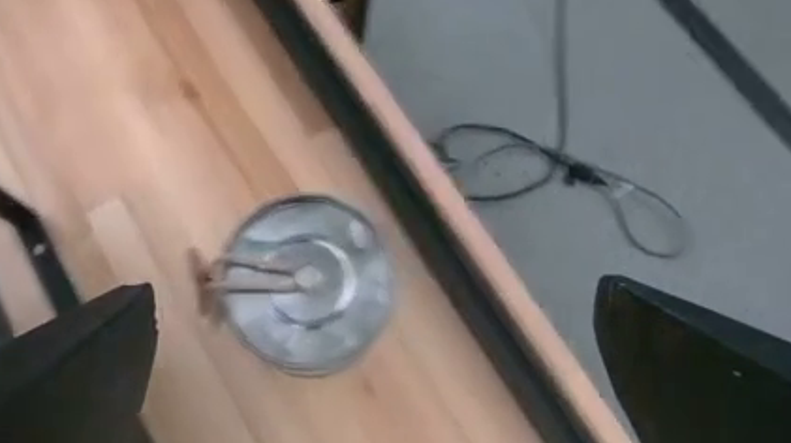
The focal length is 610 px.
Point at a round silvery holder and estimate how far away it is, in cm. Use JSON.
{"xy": [310, 320], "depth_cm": 26.6}
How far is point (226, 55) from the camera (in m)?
0.390
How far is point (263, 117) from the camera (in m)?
0.377
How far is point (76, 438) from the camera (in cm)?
7.6
